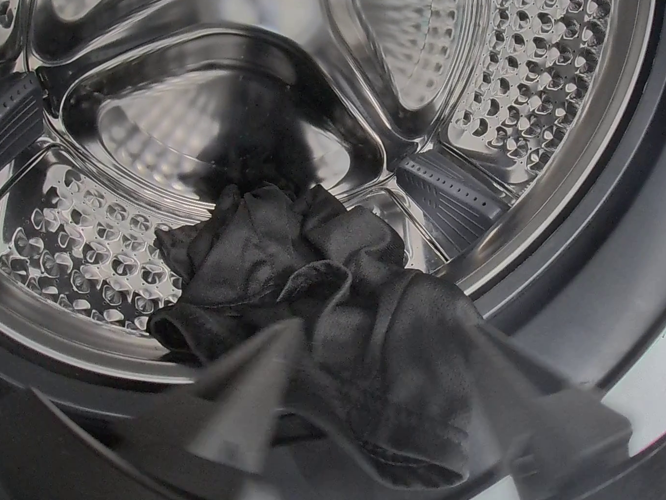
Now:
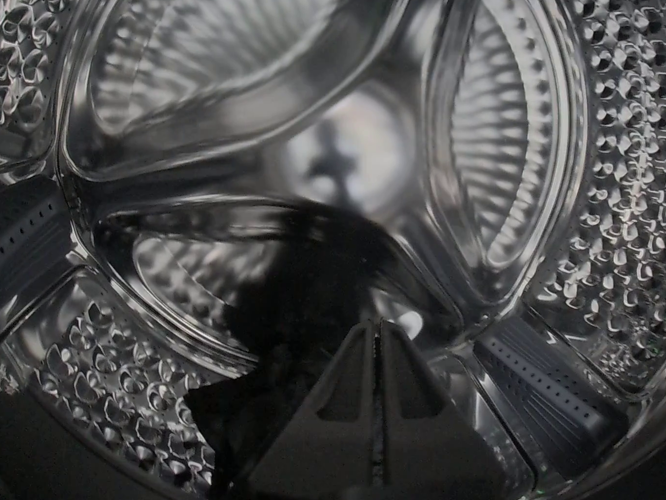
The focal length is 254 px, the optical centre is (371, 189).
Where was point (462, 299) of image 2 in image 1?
[380, 135]
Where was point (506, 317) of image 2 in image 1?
[424, 151]
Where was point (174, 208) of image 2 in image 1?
[129, 67]
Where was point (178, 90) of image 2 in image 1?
out of view
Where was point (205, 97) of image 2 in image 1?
out of view
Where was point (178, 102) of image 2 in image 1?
out of view
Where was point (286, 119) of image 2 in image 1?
out of view
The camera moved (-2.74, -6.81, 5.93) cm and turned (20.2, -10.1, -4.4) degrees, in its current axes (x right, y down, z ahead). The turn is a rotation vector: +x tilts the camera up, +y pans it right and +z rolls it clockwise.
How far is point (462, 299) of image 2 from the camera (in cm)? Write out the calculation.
Match in image 1: (380, 135)
Lens distortion: too large to triangulate
Estimated depth ≈ 24.1 cm
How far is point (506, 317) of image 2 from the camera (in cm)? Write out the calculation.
Match in image 1: (424, 151)
Lens distortion: too large to triangulate
Estimated depth ≈ 24.1 cm
